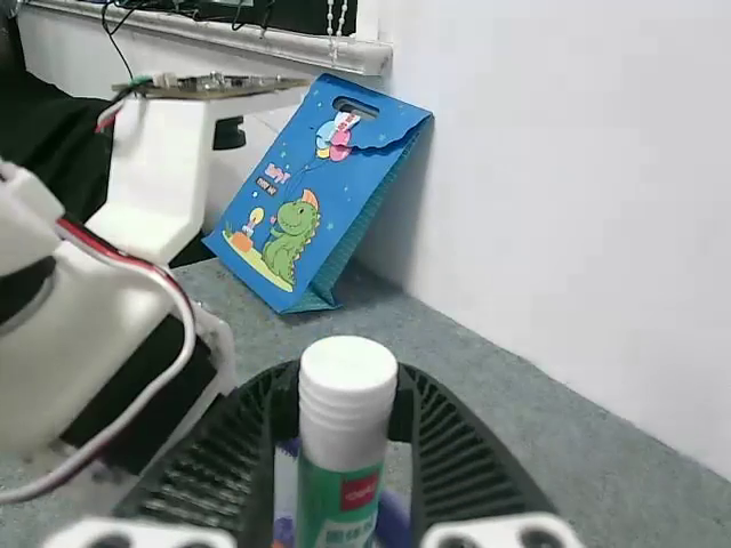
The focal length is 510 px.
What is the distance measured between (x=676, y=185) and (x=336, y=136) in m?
0.347

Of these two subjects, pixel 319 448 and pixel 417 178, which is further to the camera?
pixel 417 178

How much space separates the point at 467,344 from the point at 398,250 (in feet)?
0.503

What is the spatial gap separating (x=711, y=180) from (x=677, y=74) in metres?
0.080

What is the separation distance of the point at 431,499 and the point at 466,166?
1.533 feet

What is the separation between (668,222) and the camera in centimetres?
39.9

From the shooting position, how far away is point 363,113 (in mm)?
574

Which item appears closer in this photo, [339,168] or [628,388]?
[628,388]

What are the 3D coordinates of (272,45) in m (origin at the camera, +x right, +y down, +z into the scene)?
(-0.134, -0.296, 0.666)

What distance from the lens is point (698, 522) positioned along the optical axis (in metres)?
0.369

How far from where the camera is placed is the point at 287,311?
547mm

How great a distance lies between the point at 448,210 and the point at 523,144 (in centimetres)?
11.2

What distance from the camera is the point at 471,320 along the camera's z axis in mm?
568

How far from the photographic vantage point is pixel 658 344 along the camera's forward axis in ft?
1.403

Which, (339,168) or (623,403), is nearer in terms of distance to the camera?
(623,403)

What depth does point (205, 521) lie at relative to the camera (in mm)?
76

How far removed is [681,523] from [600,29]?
0.371m

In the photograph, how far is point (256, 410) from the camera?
0.104 metres

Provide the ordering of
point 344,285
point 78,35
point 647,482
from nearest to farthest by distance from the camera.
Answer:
1. point 647,482
2. point 344,285
3. point 78,35

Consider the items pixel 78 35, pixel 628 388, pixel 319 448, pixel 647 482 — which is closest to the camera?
pixel 319 448

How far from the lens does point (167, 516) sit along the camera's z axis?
0.076m

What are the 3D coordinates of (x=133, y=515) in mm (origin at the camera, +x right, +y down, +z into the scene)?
(-35, 35, 75)

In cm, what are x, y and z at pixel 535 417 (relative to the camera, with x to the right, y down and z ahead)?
(13.8, 12.4, 44.9)
